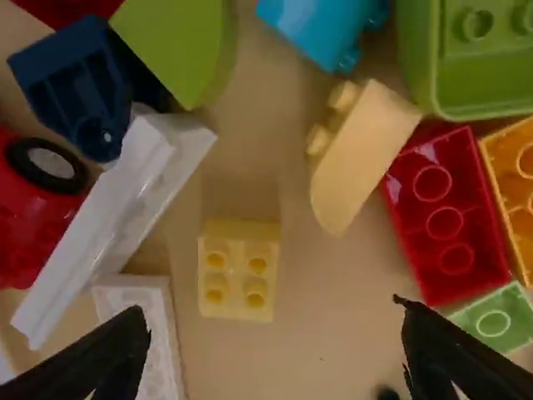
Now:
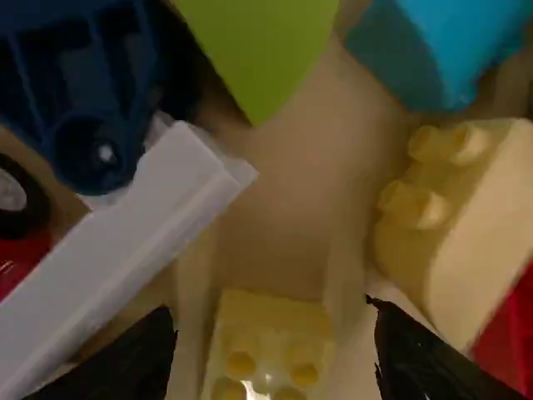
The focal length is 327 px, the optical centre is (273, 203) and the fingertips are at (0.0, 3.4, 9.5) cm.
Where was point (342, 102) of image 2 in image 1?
[269, 72]
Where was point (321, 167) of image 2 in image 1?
[264, 123]
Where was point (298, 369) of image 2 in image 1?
[254, 263]
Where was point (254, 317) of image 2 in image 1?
[224, 233]
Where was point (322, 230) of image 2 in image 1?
[273, 168]
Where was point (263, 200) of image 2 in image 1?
[227, 153]
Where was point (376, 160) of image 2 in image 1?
[303, 111]
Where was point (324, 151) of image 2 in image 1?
[264, 110]
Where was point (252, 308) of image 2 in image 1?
[224, 228]
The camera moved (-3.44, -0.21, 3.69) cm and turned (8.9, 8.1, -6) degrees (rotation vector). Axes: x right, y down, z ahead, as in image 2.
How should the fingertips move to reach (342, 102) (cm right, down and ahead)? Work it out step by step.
Same point in image 1: (269, 72)
Lens distortion: small
Without the rotation = (269, 72) rotated by (-8.9, -8.1, 6) degrees = (234, 125)
Parallax in x = 234 - 342 = -108 px
Pixels from centre = 234 - 273 = -39 px
Depth = (focal length * move right - pixels from centre * move ahead) / parallax = (327 * (-3.44) - (-39) * 3.69) / (-108) = (-1124.88 - (-143.91)) / (-108) = -980.97 / (-108) = 9.1 cm
Right of the camera = (x - centre x) * depth / focal length = (342 - 273) * 9.1 / 327 = 1.9 cm
Down from the camera = (y - centre y) * depth / focal length = (102 - 203) * 9.1 / 327 = -2.8 cm
Offset = (right, down, depth) - fingertips = (1.9, -2.8, 9.1) - (0.0, 3.4, 9.5) = (1.9, -6.2, -0.4) cm
Between the fingers? no
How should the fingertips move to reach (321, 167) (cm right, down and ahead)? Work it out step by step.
Same point in image 1: (264, 123)
Lens distortion: small
Without the rotation = (264, 123) rotated by (-8.9, -8.1, 6) degrees = (224, 172)
Parallax in x = 224 - 321 = -97 px
Pixels from centre = 224 - 273 = -49 px
Depth = (focal length * move right - pixels from centre * move ahead) / parallax = (327 * (-3.44) - (-49) * 3.69) / (-97) = (-1124.88 - (-180.81)) / (-97) = -944.07 / (-97) = 9.7 cm
Right of the camera = (x - centre x) * depth / focal length = (321 - 273) * 9.7 / 327 = 1.4 cm
Down from the camera = (y - centre y) * depth / focal length = (167 - 203) * 9.7 / 327 = -1.1 cm
Offset = (right, down, depth) - fingertips = (1.4, -1.1, 9.7) - (0.0, 3.4, 9.5) = (1.4, -4.5, 0.2) cm
Between the fingers? no
